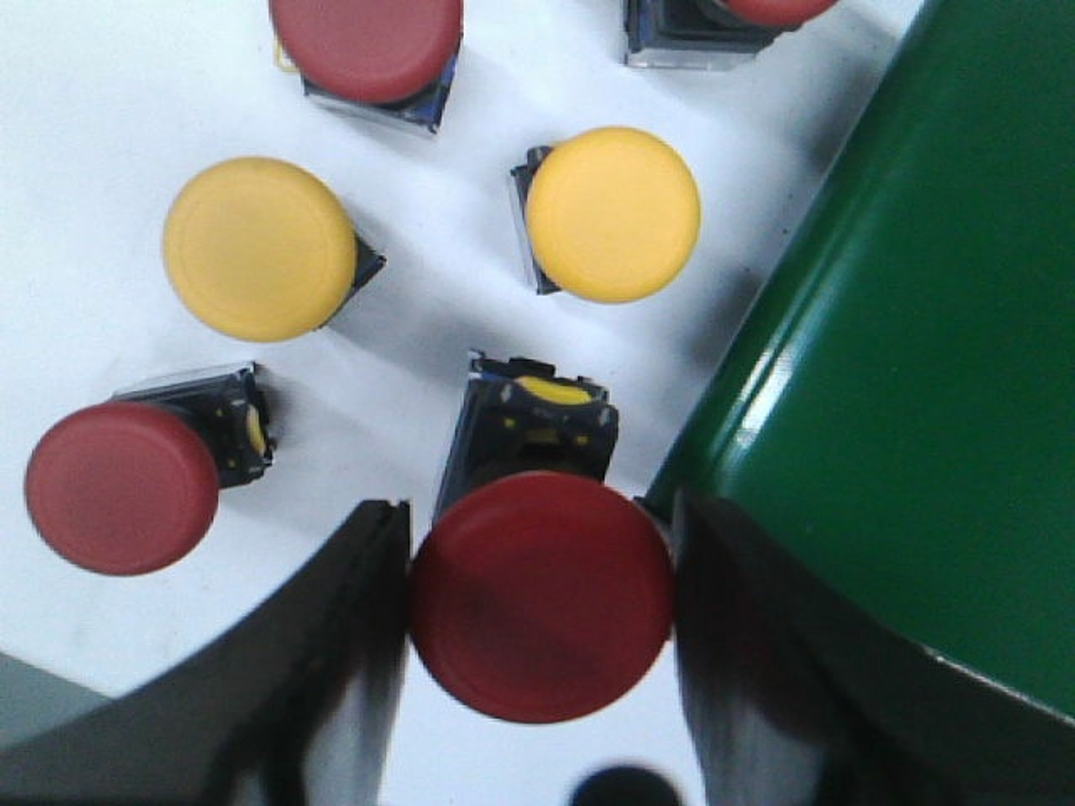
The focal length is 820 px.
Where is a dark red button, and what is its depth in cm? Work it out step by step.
Position in the image: (543, 575)
Edges: (412, 597), (671, 597)
Apparent span = 671 − 412 = 259 px
Physical span ≈ 3.7 cm
Distance from the camera = focal length × physical span ÷ apparent span = 820 × 3.7 ÷ 259 = 11.7 cm
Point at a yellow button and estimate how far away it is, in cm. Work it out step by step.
Position in the image: (259, 239)
Edges: (165, 249), (355, 249)
Apparent span = 355 − 165 = 190 px
Physical span ≈ 3.7 cm
Distance from the camera = focal length × physical span ÷ apparent span = 820 × 3.7 ÷ 190 = 16.0 cm
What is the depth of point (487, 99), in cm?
24.3
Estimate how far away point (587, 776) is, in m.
0.283
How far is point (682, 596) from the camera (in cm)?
12.0
